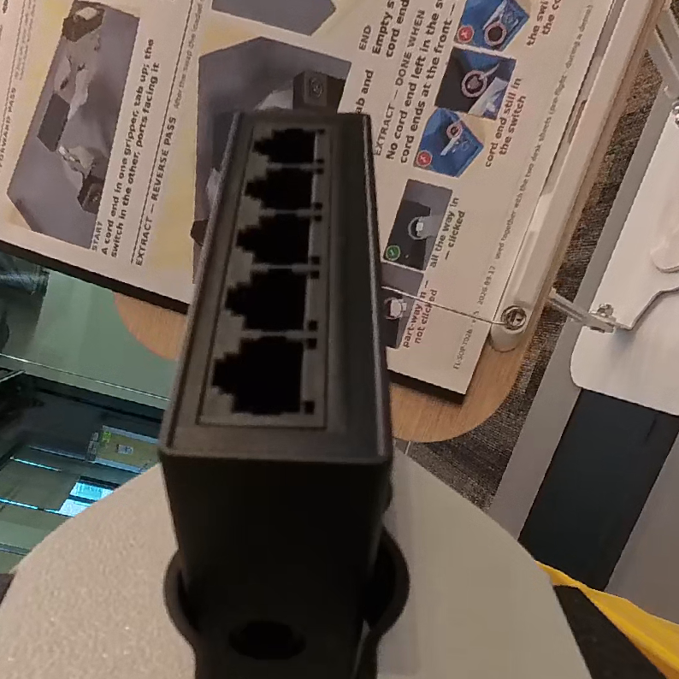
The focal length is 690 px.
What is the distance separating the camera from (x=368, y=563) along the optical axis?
0.260ft

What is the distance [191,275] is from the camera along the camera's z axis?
0.400 meters

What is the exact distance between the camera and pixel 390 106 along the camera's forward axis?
1.270 ft

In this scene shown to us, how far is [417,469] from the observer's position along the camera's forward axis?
0.119 m

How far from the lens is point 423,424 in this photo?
379mm

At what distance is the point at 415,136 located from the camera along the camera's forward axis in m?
0.384

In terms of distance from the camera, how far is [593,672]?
0.076m
